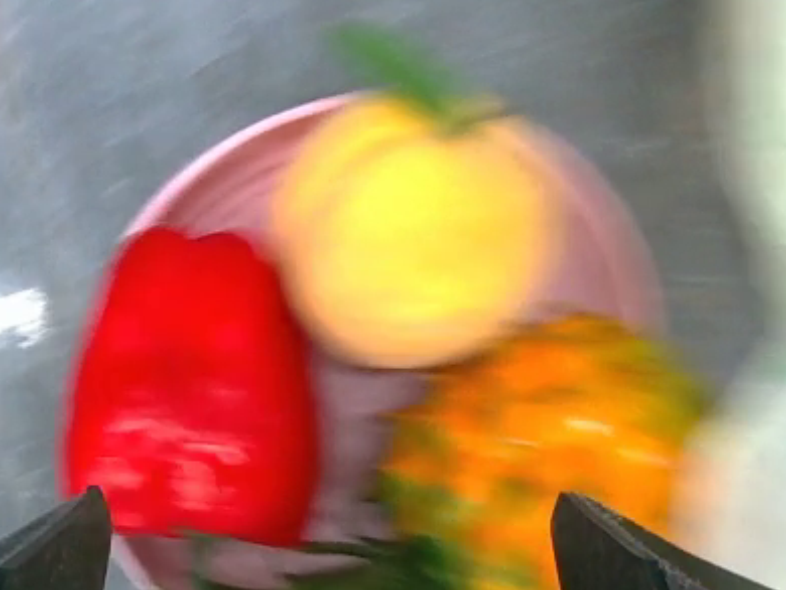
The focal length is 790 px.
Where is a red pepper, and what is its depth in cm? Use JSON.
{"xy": [194, 409], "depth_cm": 20.3}
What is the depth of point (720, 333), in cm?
32.6
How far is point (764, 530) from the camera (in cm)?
19.5
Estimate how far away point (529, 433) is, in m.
0.217
